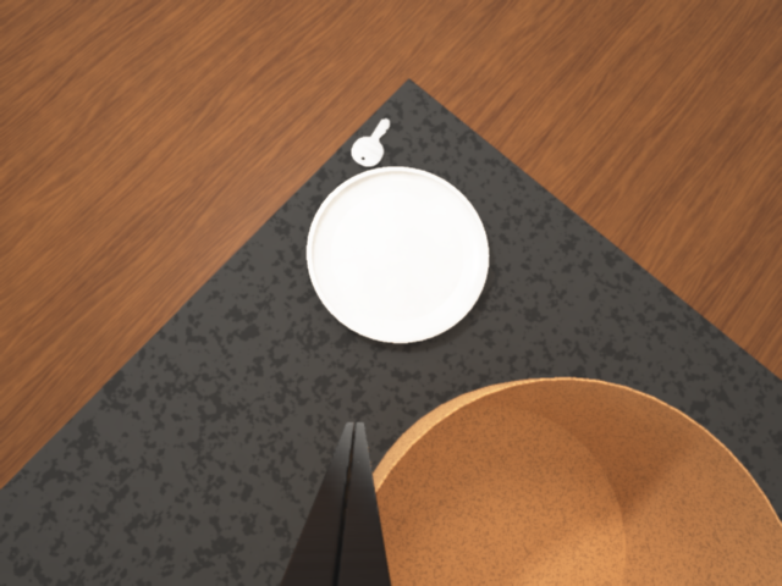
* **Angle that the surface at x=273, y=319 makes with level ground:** 0°
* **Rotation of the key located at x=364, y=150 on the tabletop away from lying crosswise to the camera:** 61°
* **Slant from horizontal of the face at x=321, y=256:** 20°
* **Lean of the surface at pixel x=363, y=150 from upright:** 89°
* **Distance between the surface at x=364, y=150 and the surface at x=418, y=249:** 4 inches
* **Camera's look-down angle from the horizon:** 78°
